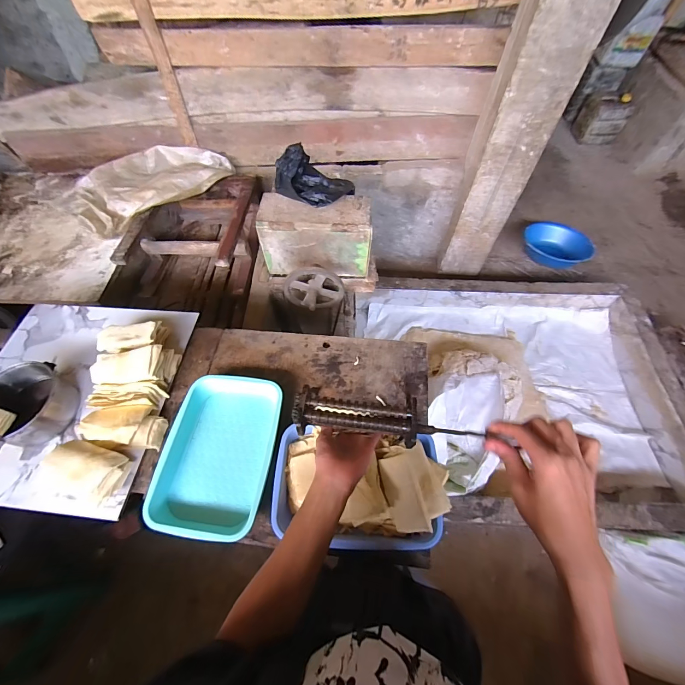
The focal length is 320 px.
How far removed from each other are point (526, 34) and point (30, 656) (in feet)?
8.537

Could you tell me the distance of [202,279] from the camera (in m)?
1.437

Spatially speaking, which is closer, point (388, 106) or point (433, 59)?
point (433, 59)

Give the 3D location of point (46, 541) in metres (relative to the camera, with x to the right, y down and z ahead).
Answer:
(-0.965, 0.649, 1.052)

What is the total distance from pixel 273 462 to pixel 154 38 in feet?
5.256

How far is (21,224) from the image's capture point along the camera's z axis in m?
1.422

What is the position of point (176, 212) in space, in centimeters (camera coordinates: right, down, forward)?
(-79.6, -62.1, 154.5)

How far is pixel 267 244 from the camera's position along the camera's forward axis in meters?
1.039

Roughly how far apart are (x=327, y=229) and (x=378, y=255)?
1140 millimetres

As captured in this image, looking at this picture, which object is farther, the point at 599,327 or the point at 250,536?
the point at 599,327

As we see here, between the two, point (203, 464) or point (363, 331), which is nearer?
point (203, 464)

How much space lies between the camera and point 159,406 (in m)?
0.730

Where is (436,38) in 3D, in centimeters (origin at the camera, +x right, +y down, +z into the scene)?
(35.5, -115.3, 122.5)

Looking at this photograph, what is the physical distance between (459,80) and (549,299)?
44.89 inches

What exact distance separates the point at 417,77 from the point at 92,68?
164.5 centimetres

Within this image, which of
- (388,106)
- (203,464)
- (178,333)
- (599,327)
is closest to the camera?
(203,464)

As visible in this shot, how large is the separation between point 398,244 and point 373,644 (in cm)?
192.7

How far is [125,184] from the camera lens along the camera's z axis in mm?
1453

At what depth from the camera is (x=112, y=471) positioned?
612mm

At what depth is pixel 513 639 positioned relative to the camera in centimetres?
117.8

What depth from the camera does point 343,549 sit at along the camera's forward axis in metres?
0.575

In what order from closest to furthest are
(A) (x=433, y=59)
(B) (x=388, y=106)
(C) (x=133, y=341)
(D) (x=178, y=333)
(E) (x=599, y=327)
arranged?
(C) (x=133, y=341) < (D) (x=178, y=333) < (A) (x=433, y=59) < (B) (x=388, y=106) < (E) (x=599, y=327)

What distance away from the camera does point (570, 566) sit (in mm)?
302
